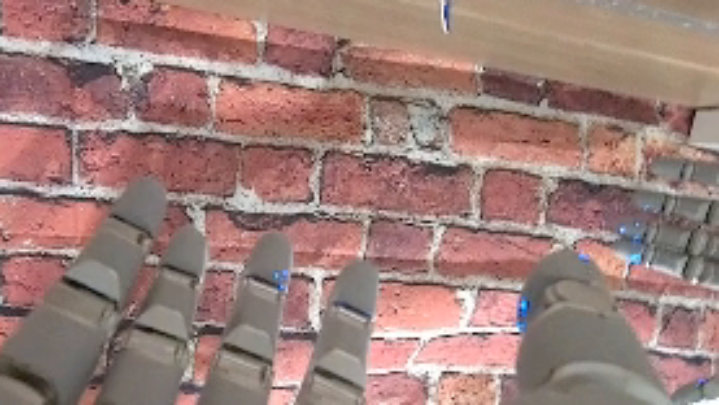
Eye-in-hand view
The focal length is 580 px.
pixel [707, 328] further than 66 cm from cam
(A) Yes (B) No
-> (A)
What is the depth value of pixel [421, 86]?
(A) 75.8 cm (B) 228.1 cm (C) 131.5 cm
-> (A)
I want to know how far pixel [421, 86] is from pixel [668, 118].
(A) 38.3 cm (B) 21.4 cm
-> (A)
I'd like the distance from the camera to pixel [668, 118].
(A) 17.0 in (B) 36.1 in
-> (B)
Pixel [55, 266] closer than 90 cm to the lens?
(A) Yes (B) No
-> (A)
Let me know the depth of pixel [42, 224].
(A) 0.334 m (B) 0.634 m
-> (B)
